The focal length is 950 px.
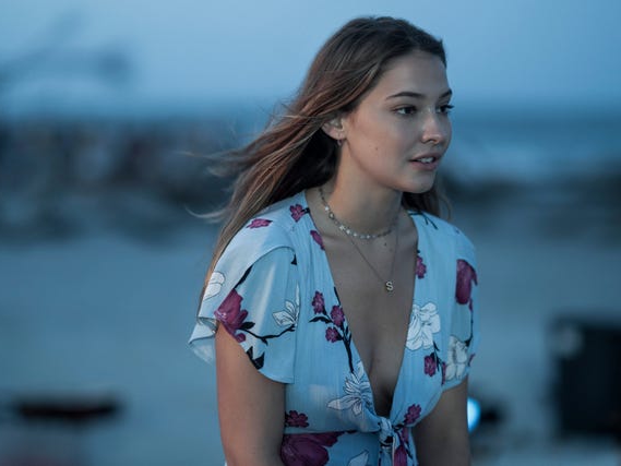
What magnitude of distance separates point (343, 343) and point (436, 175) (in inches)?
23.6

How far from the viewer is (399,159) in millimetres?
2421

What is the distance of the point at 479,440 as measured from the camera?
4995 mm

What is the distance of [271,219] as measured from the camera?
2451 mm

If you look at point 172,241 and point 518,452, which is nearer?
point 518,452

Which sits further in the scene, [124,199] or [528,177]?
[528,177]

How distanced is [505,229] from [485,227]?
0.36m

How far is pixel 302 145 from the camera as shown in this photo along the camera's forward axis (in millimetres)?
2592

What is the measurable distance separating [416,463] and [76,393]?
11.7 ft

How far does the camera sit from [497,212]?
17526mm

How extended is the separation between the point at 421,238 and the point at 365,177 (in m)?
0.29

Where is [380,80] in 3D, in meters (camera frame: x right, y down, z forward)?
(0.18, -0.39, 2.41)

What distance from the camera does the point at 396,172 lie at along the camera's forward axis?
2.43 metres

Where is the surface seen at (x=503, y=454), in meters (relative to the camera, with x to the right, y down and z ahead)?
(0.98, 1.12, 4.82)

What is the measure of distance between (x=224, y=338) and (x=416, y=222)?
739mm

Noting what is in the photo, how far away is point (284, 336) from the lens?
2.32 m

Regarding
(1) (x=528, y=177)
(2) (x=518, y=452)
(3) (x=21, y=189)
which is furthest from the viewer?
(1) (x=528, y=177)

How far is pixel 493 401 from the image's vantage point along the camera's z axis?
17.2 feet

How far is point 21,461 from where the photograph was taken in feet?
14.6

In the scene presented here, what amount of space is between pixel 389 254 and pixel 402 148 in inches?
14.2

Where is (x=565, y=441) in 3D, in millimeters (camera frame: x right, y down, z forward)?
(1456, 1189, 5434)

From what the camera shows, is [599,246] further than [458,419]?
Yes

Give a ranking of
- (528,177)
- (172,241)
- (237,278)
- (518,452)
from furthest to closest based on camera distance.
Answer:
(528,177), (172,241), (518,452), (237,278)
